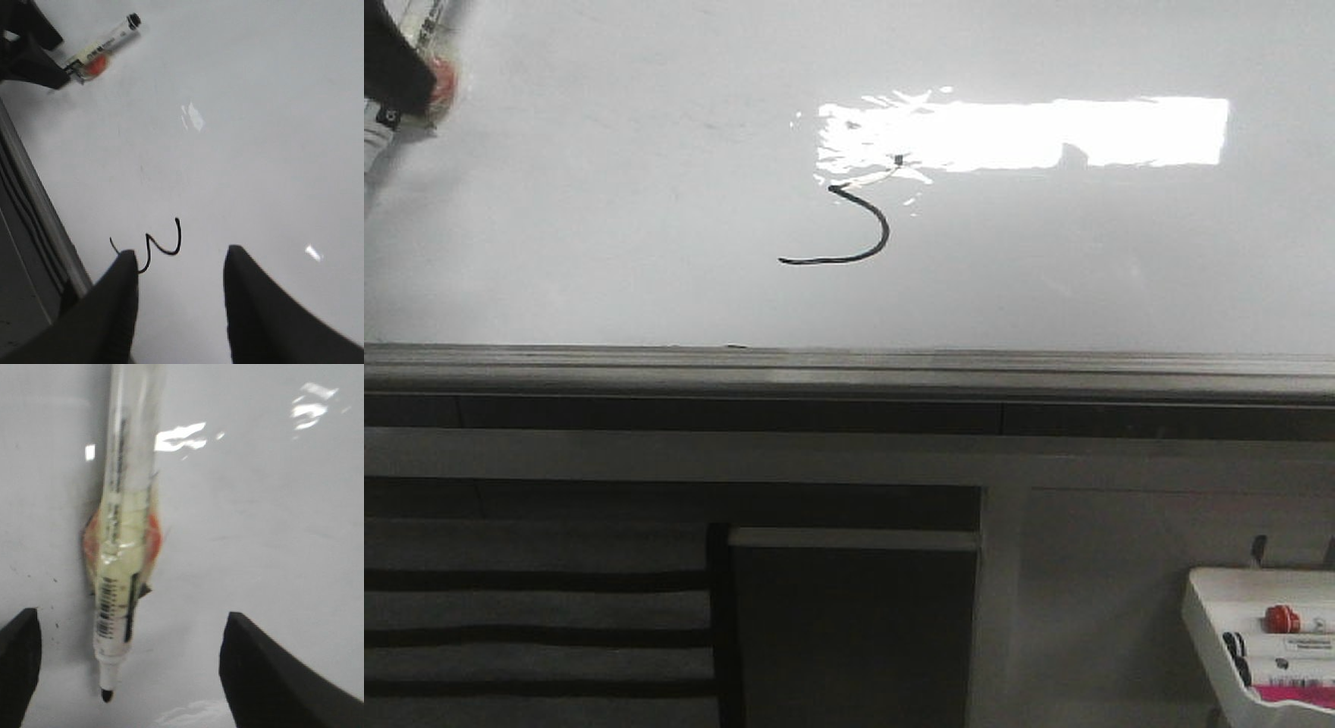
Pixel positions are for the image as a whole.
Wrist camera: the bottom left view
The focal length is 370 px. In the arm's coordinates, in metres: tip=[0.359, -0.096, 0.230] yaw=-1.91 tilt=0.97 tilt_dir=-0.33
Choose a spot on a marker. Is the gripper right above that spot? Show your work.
Marker: pixel (123, 538)
Where the gripper would land: (128, 687)
Error right in the picture ≈ -0.004 m
Error up in the picture ≈ 0.029 m
Picture right, in the arm's axes = (cos(yaw), sin(yaw)) = (cos(-1.91), sin(-1.91)) = (-0.333, -0.943)
Picture up, in the arm's axes = (-sin(yaw), cos(yaw)) = (0.943, -0.333)
Move = error right · picture right + error up · picture up = -0.004 · (-0.333, -0.943) + 0.029 · (0.943, -0.333) = (0.029, -0.006) m
Target = tip + move = (0.359, -0.096) + (0.029, -0.006) = (0.388, -0.102) m
Length of the move = √(0.029² + (-0.006)²) = 0.030 m
Lined up (within 0.02 m)? 0.030 ≥ 0.02, so no
